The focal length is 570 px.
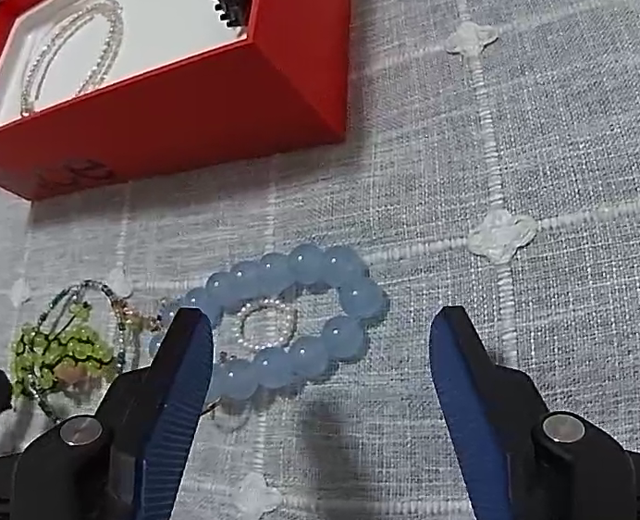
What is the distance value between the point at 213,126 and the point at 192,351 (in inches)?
3.77

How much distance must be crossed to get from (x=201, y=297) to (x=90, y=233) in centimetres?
7.8

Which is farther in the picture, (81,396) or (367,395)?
(81,396)

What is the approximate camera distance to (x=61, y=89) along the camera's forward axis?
21.0cm

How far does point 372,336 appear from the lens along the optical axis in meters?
0.155

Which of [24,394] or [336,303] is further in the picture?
[24,394]

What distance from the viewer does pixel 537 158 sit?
0.148m

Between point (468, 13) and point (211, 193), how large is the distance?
11.1 centimetres

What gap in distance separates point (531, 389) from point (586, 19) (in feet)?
0.395

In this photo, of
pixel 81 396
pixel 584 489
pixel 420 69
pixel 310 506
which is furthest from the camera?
pixel 81 396

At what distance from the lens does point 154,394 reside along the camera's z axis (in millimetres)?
89

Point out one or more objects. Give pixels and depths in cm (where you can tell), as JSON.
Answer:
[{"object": "blue bead bracelet", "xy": [303, 326]}, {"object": "green bead bracelet", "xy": [58, 349]}, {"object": "pearl bracelet", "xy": [77, 53]}, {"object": "red box", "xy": [174, 117], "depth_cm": 17.5}]

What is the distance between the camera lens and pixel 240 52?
14.0cm

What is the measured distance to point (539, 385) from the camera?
0.131 meters

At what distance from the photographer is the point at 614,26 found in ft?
0.479

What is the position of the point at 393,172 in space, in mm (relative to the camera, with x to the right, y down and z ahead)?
(22, -26, 169)

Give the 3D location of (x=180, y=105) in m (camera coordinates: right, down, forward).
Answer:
(-0.043, -0.047, 0.168)

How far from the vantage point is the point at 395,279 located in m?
0.157
